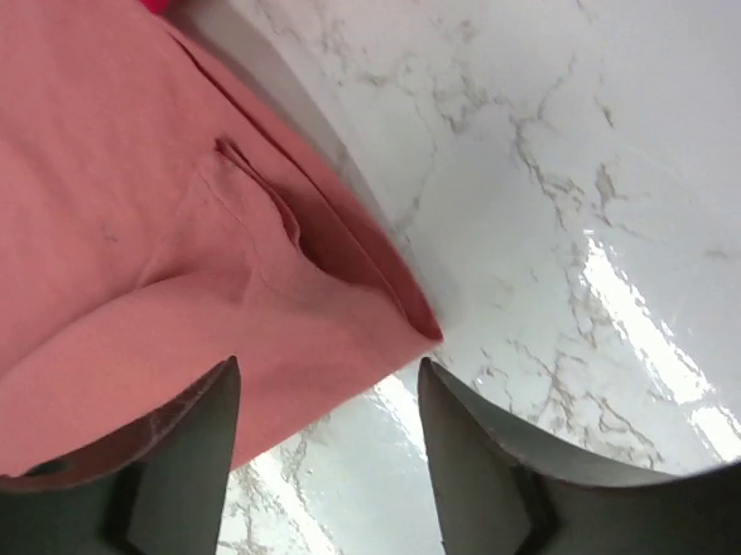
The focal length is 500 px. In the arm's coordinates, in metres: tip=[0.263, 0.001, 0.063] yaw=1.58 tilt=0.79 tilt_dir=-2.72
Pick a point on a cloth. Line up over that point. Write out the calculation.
Cloth: at (139, 230)
Spot straight below the gripper: (375, 339)
Offset right in the picture ≈ -0.115 m
Offset up in the picture ≈ 0.042 m
Picture right, in the arm's axes = (cos(yaw), sin(yaw)) = (cos(1.58), sin(1.58)) = (-0.009, 1.000)
Picture up, in the arm's axes = (-sin(yaw), cos(yaw)) = (-1.000, -0.009)
Move = offset right × picture right + offset up × picture up = -0.115 × (-0.009, 1.000) + 0.042 × (-1.000, -0.009) = (-0.041, -0.115) m
Target = tip + move = (0.263, 0.001) + (-0.041, -0.115) = (0.222, -0.114) m
Distance to move = √((-0.041)² + (-0.115)²) = 0.122 m
Already lined up (within 0.02 m)? 0.122 ≥ 0.02, so no
